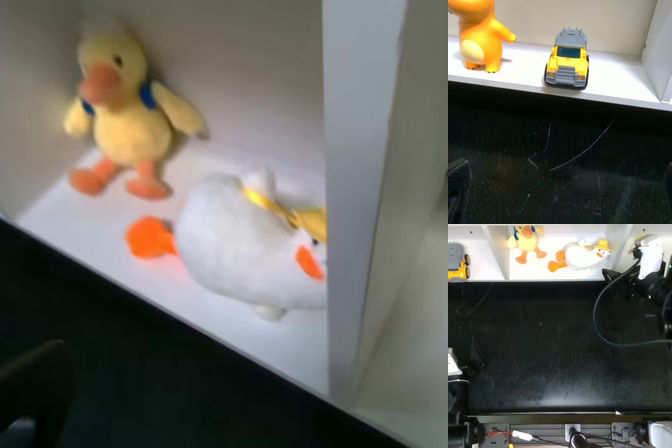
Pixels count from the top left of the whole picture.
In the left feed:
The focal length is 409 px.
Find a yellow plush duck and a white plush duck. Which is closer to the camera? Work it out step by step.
Yellow plush duck: pixel (127, 106), depth ≈ 32.6 cm
White plush duck: pixel (244, 249), depth ≈ 23.0 cm
Comparison: 23.0 < 32.6
Closer: white plush duck
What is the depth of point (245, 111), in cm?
33.5
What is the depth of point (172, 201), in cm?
34.1
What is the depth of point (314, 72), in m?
0.28
